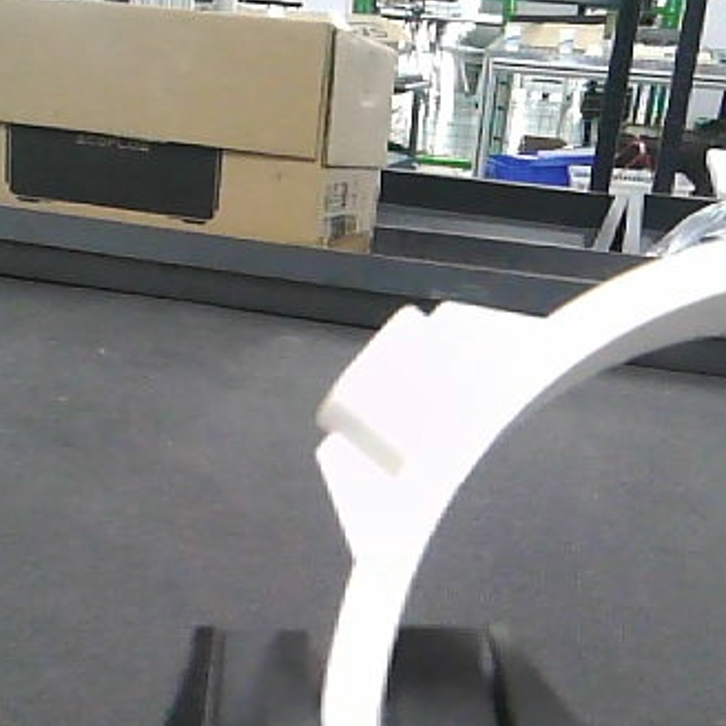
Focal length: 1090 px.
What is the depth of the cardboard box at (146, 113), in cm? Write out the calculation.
True size ≈ 21.4 cm
Edges: (137, 223), (156, 9)
Size in pixels = √((156 − 137)² + (223 − 9)²) = 215 px
Distance = focal length × true size ÷ size in pixels = 1090 × 21.4 ÷ 215 = 108.5 cm
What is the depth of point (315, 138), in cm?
107.8
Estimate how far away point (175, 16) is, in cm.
106.2
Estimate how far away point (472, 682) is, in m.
0.103
